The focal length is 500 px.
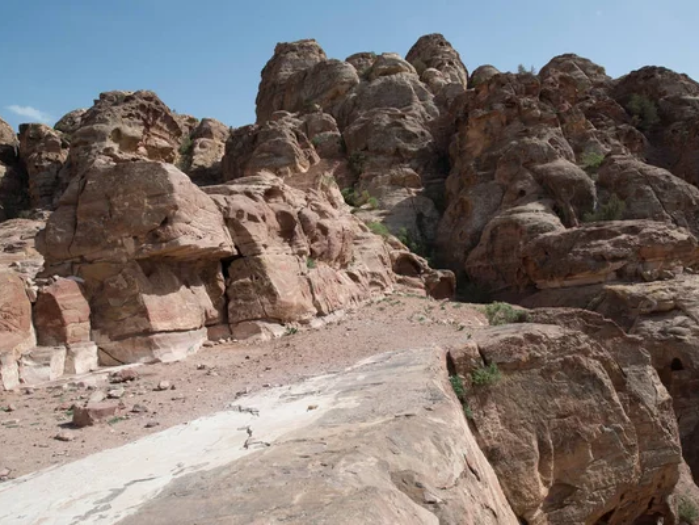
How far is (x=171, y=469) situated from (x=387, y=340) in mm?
5974

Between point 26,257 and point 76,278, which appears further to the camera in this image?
point 26,257

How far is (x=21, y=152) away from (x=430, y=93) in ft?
77.2

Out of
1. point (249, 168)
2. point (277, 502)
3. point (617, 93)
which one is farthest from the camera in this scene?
point (617, 93)

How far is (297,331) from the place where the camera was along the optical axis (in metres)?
10.6

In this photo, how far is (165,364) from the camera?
8274mm

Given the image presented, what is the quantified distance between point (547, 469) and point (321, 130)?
25182 mm

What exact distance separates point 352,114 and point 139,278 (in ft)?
78.1

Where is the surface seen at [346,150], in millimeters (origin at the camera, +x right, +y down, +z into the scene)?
(-138, -6227, 27571)

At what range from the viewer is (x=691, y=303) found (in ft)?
36.1

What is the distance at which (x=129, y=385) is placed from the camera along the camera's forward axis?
7.21 metres

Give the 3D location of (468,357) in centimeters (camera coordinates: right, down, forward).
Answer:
(153, 122, 633)

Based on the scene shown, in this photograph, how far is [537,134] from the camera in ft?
73.6

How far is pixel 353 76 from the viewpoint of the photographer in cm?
3263

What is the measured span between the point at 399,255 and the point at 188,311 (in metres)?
10.2

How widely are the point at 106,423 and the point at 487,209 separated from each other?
1814 cm

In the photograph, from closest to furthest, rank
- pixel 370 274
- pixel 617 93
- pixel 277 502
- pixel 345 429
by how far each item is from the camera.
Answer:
pixel 277 502 → pixel 345 429 → pixel 370 274 → pixel 617 93

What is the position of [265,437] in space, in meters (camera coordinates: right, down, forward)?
(-0.67, 1.41, 4.00)

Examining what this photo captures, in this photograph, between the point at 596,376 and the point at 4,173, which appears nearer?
the point at 596,376

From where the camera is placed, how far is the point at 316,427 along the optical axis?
13.2 feet

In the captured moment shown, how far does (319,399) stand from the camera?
5.08 m

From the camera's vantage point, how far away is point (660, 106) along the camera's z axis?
3086 cm

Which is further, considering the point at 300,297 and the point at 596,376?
the point at 300,297
